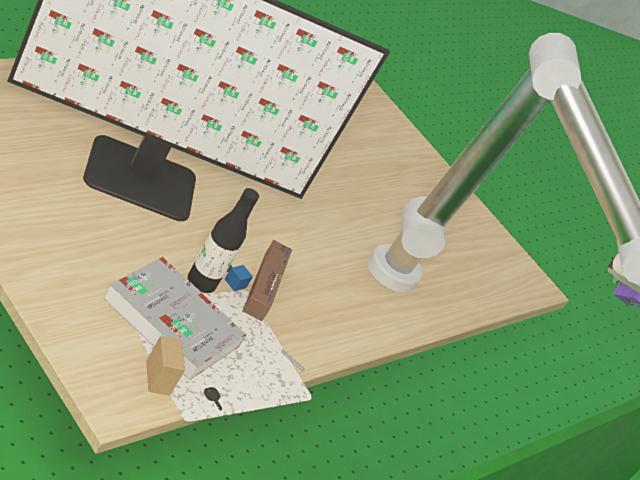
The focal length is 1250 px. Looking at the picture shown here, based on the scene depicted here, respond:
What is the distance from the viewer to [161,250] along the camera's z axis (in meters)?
2.365

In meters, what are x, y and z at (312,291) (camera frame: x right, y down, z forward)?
(-0.015, 0.102, 2.482)

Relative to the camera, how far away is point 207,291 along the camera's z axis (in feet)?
7.655

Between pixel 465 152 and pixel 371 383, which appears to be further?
pixel 371 383

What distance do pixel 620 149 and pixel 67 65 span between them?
3.219 m

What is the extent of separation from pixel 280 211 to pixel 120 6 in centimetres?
59.2

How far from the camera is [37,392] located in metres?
2.817

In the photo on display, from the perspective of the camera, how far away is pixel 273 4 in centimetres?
223.2

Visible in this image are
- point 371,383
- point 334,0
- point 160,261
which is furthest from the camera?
point 334,0

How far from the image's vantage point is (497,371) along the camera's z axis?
3640 millimetres

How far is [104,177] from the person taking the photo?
2.427 m

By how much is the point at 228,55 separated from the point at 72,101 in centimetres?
31.8

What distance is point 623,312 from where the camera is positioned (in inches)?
164.74

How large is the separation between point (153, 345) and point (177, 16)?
591 mm

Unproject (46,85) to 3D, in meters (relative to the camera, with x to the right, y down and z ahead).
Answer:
(-0.513, -0.290, 2.351)

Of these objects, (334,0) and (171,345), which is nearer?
(171,345)

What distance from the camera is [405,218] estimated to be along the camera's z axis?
2550 mm
